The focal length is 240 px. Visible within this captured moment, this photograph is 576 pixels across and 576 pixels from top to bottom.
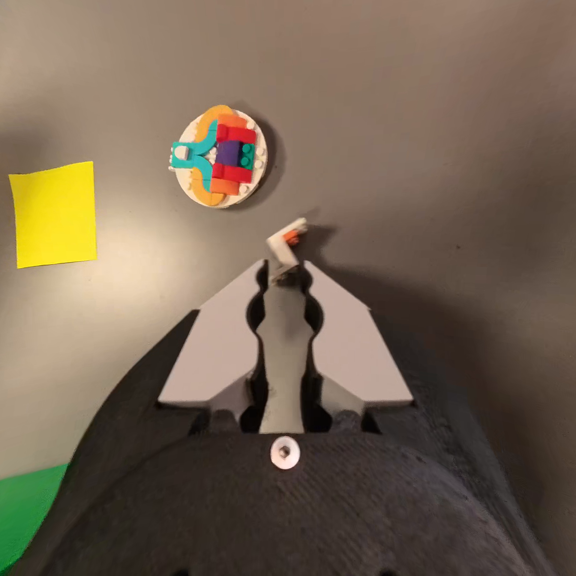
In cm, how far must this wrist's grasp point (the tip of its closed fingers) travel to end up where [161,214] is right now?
10.3

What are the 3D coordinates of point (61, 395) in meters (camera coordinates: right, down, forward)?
(-0.179, 0.085, 0.190)

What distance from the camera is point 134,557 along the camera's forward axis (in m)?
0.038

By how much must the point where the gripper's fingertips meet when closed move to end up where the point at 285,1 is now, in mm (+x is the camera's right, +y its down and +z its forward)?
(-2, -176, 10)

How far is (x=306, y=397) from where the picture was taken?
155mm

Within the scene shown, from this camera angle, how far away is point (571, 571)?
5.00 inches

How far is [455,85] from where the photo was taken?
142mm

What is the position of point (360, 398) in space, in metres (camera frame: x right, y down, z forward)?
(0.019, 0.029, 0.064)

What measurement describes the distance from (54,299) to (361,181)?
24.8 cm

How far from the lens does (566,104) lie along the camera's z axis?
0.430ft

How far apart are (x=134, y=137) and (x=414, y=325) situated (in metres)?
0.238

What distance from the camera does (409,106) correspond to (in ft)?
0.480

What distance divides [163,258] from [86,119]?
0.132 meters

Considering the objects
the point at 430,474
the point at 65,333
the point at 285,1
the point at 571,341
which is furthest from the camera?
the point at 65,333

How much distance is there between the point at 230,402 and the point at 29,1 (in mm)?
365

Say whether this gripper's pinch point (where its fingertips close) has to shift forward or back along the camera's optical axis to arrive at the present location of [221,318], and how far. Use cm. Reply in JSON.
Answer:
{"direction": "back", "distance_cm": 6.1}

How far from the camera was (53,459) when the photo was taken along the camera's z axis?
0.625 ft

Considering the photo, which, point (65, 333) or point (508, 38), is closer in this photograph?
point (508, 38)

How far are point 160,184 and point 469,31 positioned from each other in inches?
8.48

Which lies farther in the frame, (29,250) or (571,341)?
(29,250)

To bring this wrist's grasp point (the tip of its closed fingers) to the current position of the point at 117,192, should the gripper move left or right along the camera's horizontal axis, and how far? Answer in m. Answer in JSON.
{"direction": "left", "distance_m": 0.131}

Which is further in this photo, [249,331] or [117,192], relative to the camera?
[117,192]

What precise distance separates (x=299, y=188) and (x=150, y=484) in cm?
15.6

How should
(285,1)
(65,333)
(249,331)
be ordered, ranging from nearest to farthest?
1. (249,331)
2. (285,1)
3. (65,333)

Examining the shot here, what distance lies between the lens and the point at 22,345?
7.81 inches

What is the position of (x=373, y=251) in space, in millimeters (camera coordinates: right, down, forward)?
(53, -23, 149)

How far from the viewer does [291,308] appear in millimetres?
158
